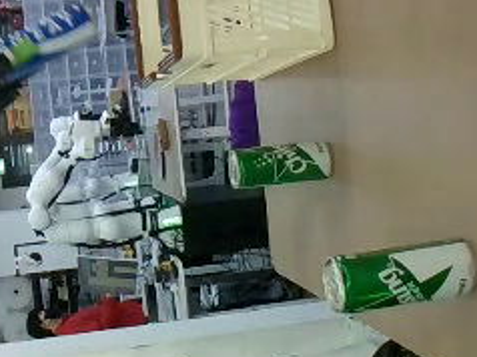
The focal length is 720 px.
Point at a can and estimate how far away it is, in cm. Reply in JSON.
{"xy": [431, 271], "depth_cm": 61.9}
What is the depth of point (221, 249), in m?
3.681
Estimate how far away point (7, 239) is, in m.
5.373
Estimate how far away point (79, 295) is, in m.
5.020
